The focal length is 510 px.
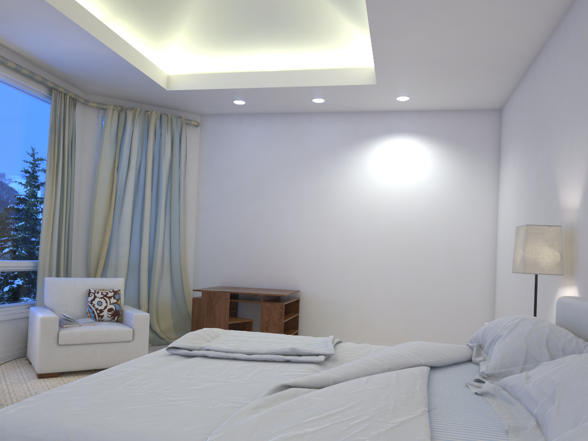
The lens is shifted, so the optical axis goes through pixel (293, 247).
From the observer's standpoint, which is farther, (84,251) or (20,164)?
(84,251)

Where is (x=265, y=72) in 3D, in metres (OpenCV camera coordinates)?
(-0.27, -1.62, 4.69)

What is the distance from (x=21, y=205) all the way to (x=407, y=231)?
3.62 metres

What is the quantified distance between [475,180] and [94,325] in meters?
3.77

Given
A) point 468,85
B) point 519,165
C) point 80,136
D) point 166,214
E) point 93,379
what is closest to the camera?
point 93,379

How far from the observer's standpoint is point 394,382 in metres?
1.61

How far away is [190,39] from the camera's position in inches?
184

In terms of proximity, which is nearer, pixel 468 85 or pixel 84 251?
pixel 468 85

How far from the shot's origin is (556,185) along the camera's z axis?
3.14m

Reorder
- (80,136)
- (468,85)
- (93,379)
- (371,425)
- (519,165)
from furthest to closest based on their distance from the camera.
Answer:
1. (80,136)
2. (468,85)
3. (519,165)
4. (93,379)
5. (371,425)

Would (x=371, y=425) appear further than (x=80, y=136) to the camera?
No

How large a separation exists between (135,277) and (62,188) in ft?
3.75

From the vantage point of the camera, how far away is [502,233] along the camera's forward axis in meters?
4.78

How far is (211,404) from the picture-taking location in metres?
1.45

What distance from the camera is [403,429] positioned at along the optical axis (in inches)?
49.4

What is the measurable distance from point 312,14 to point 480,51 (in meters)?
1.44

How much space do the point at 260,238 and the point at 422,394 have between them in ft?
13.3

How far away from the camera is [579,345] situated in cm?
193

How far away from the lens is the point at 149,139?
17.3 feet

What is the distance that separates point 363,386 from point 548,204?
2.39 meters

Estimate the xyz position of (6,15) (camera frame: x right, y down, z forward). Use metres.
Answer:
(-1.95, -1.57, 3.44)

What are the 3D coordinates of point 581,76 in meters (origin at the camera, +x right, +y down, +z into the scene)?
(1.56, -0.93, 2.75)

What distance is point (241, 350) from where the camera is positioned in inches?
81.7
